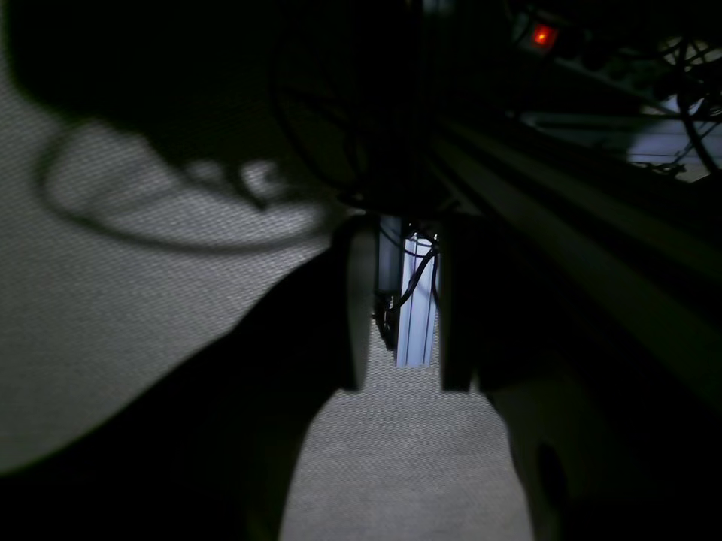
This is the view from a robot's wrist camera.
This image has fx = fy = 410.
Distance of the spot at pixel [293, 228] from the lens?
1: 1.32 m 2: 0.63 m
Answer: 2: 0.63 m
Check whether the distance from the camera to the spot at pixel [313, 149] is below 0.2 m.
1: Yes 2: No
Answer: 2: No
Let me know the depth of the spot at pixel [201, 185].
1: 1.29 m 2: 0.61 m
Answer: 2: 0.61 m
Quick one: depth of the spot at pixel [357, 500]?
1: 1.64 m 2: 0.45 m 3: 3.13 m 4: 0.86 m
Answer: 4: 0.86 m
camera distance: the spot at pixel [10, 263] less than the spot at pixel [391, 469]?
1: Yes 2: No
Answer: 1: Yes
From this vantage point, how far off is the spot at pixel [226, 267]?
1: 0.67 m 2: 0.31 m
Answer: 1: 0.67 m
Find the real distance, not the image one, between the spot at pixel [293, 228] and the spot at pixel [10, 263].
1: 0.69 m 2: 0.43 m
Answer: 2: 0.43 m
Next, the distance between the spot at pixel [313, 149] and the spot at pixel [201, 185].
1: 0.17 m 2: 0.29 m
Answer: 1: 0.17 m
